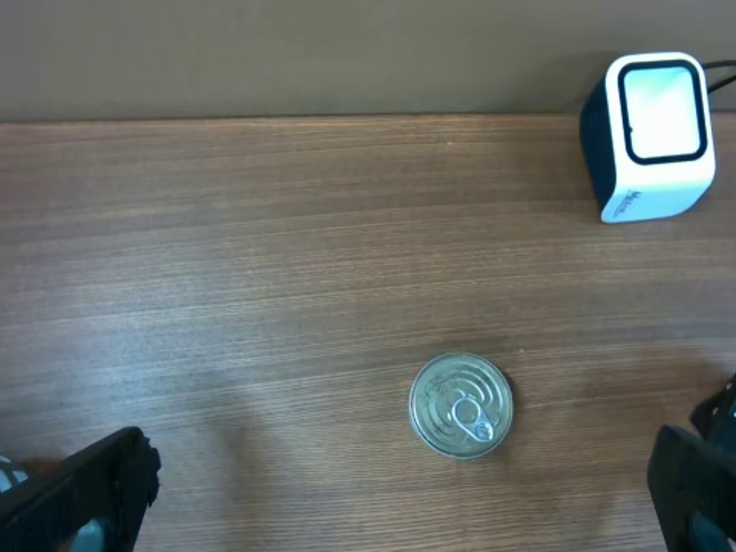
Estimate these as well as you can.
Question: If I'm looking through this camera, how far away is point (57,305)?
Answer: 418 millimeters

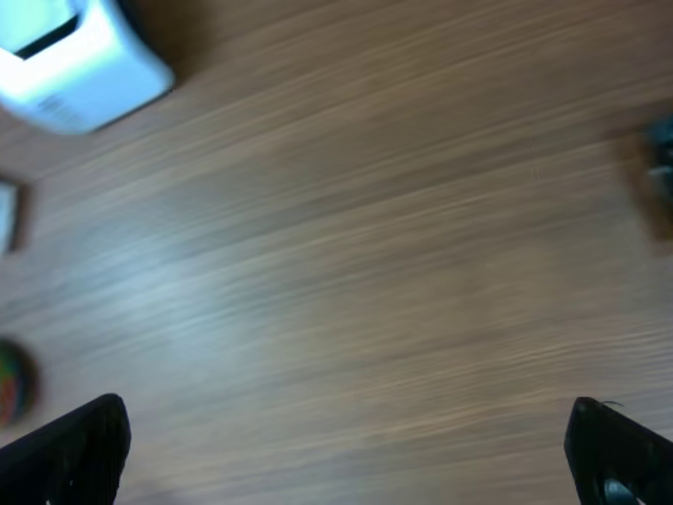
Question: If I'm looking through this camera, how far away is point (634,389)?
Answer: 262 millimeters

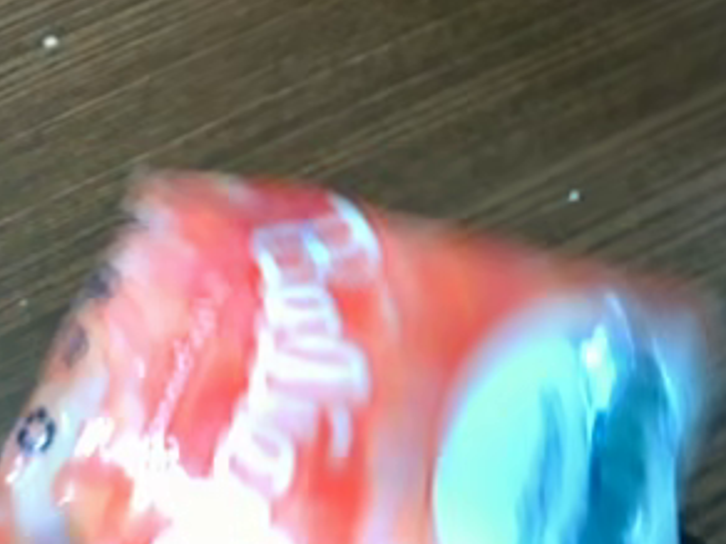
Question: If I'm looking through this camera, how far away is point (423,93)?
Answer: 135 millimeters

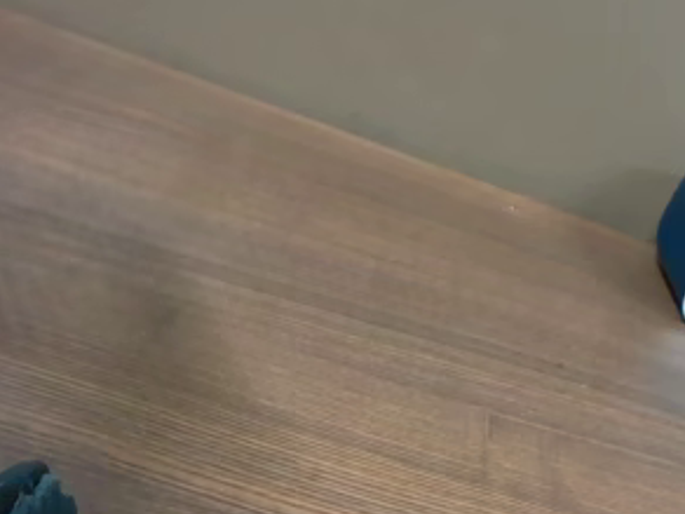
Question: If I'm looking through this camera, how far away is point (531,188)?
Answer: 634 millimeters

